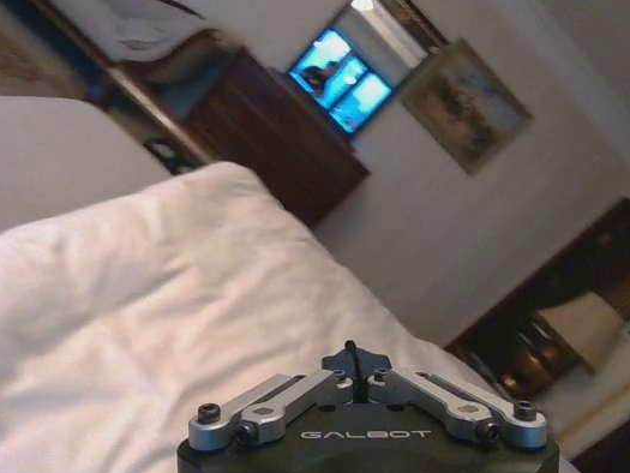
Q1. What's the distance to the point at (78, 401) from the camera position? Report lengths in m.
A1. 0.505 metres

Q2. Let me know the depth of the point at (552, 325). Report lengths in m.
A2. 2.504 metres

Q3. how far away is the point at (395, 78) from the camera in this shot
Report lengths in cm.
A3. 339.1 centimetres

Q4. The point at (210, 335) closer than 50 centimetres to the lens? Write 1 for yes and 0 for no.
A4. 0

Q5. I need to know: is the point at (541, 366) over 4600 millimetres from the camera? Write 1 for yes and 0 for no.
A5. 0

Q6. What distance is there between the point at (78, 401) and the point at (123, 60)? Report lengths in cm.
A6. 268.7 centimetres

